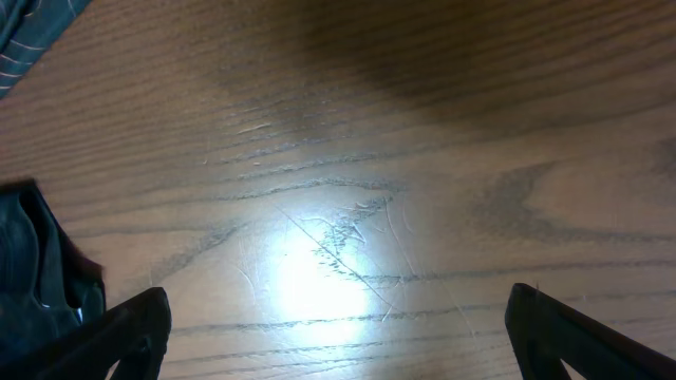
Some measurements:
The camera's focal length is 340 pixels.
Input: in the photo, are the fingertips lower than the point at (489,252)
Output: Yes.
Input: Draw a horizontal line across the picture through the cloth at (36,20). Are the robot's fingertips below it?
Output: Yes.
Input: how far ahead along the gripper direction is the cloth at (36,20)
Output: ~109 millimeters.
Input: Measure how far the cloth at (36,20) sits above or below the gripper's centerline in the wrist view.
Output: Up: 77 millimeters.
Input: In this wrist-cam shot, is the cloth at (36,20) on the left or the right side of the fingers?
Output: Left.
